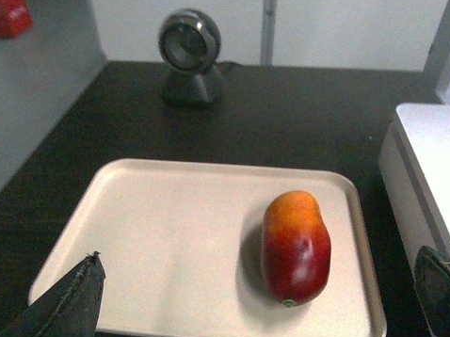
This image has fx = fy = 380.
Between the round black scanner and the dark red mango, which would max() with key set to pixel x return, the round black scanner or the dark red mango? Answer in JSON.
Answer: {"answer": "the dark red mango"}
Suppose a depth-based mist overlay is applied to the picture. Which of the dark red mango or the round black scanner would be hidden less by the mist? Answer in JSON.
Answer: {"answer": "the dark red mango"}
If held right in front of the wrist camera, which would block more of the view, the dark red mango or the beige tray at 168,234? Answer in JSON.
Answer: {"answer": "the beige tray"}
If the wrist turned the camera toward the dark red mango, would it be turning right or left? Answer in JSON.
Answer: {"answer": "right"}
If the two objects were slid sideways until they lined up along the camera's line of sight, which would block the other from view, the dark red mango or the round black scanner? Answer in JSON.
Answer: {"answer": "the dark red mango"}
Claim one: the beige tray at 168,234 is longer than the dark red mango. Claim two: the beige tray at 168,234 is shorter than the dark red mango. Which one can be rejected, claim two or claim one? Answer in JSON.
Answer: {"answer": "claim two"}
